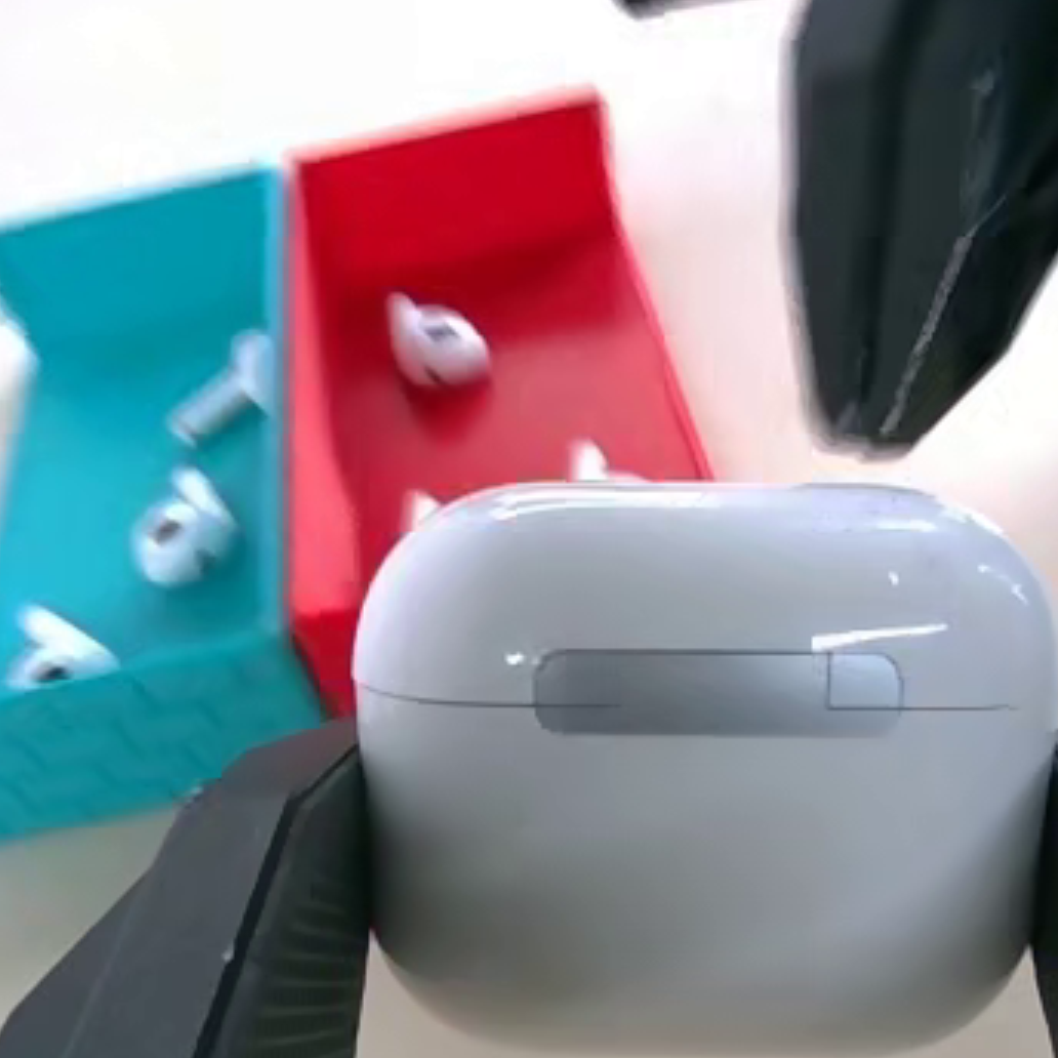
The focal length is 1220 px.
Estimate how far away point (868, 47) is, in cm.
10.4
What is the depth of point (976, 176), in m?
0.106
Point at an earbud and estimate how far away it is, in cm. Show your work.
Location: (189, 533)
Edges: (142, 572), (218, 496)
Span in the image = √((218 - 142)² + (572 - 496)²) = 107 px
Physical span ≈ 2.6 cm
Distance from the camera = focal length · physical span / span in the image = 1220 · 2.6 / 107 = 29.6 cm
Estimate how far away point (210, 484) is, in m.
0.325
